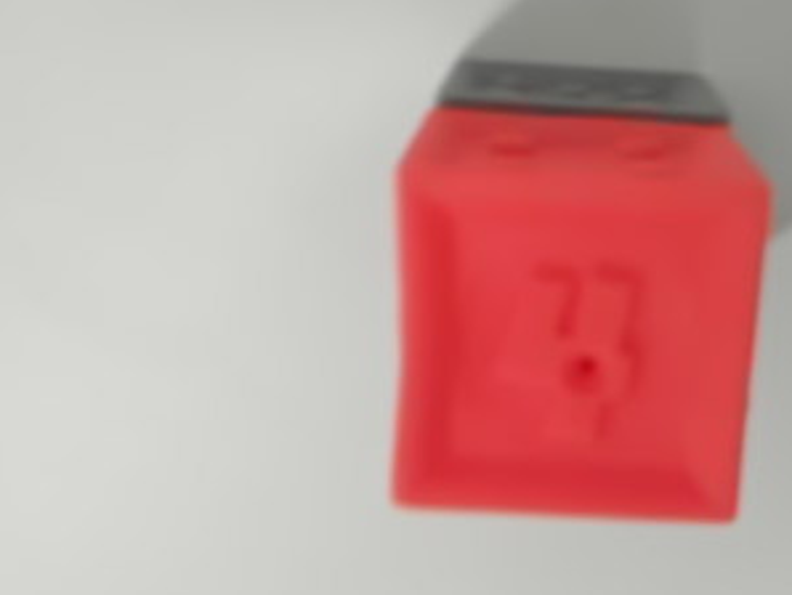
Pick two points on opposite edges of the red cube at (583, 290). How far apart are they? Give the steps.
Actual size ≈ 5.2 cm
Edge pixels: (402, 281), (755, 299)
Apparent size = sqrt((755 - 402)^2 + (299 - 281)^2) = 353 px
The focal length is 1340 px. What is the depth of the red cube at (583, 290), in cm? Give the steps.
Depth = focal length * actual size / apparent size = 1340 * 5.2 / 353 = 19.7 cm
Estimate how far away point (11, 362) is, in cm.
31.2
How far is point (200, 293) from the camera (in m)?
0.307
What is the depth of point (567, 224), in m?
0.196
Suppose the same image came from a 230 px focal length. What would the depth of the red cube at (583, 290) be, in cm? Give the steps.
Depth = focal length * actual size / apparent size = 230 * 5.2 / 353 = 3.4 cm
